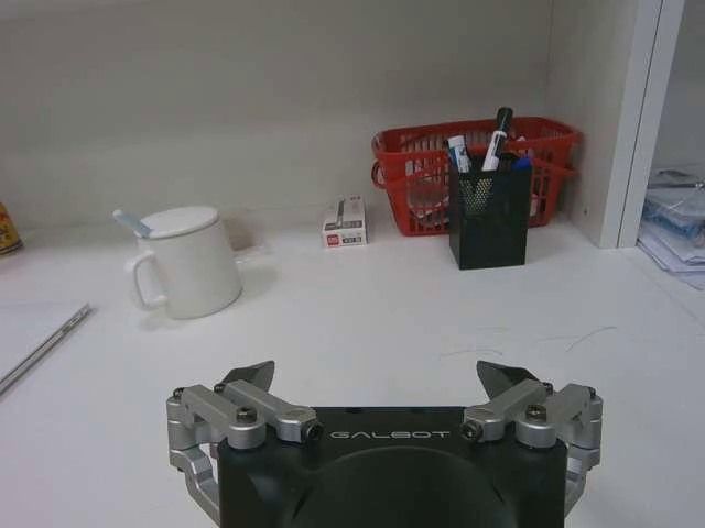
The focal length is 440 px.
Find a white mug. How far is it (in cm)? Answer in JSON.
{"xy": [187, 262], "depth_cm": 42.7}
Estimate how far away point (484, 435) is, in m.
0.13
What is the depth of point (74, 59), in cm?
66.8
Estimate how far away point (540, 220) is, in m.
0.56
